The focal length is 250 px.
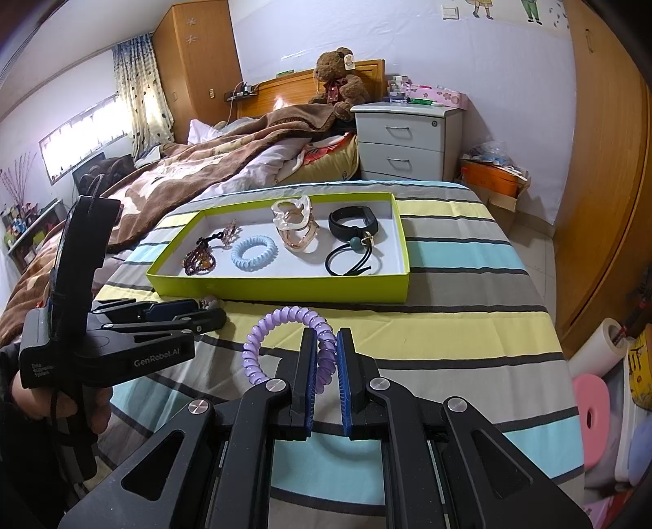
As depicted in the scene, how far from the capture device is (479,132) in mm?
954

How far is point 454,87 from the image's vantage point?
2.900ft

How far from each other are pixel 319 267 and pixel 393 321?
0.095 meters

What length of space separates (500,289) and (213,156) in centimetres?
137.6

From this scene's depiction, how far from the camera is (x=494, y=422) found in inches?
4.55

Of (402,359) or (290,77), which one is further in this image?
(290,77)

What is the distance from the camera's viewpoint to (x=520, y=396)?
4.78 inches

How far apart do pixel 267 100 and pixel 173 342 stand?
2.097 m

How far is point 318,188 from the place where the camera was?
40.6 cm

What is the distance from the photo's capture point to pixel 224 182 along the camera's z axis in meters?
0.708

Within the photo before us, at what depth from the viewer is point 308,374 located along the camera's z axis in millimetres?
84

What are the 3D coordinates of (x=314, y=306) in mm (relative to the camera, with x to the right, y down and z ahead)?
(-9, 28, 217)

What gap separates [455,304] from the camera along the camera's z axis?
195 mm

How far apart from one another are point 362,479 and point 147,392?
0.187 m

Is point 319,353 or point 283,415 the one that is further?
point 319,353

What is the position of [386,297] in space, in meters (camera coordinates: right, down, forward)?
(0.051, 0.020, 0.202)

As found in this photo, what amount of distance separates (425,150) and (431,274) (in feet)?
2.710

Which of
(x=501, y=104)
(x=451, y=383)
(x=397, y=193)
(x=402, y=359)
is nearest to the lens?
(x=451, y=383)

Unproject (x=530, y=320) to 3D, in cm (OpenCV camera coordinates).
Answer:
(18.3, 4.2, 16.4)

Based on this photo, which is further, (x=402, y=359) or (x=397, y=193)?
(x=397, y=193)

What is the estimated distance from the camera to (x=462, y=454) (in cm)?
4.4

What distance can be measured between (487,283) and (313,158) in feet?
2.933

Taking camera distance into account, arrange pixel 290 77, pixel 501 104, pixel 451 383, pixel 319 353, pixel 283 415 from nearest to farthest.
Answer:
pixel 283 415
pixel 319 353
pixel 451 383
pixel 501 104
pixel 290 77
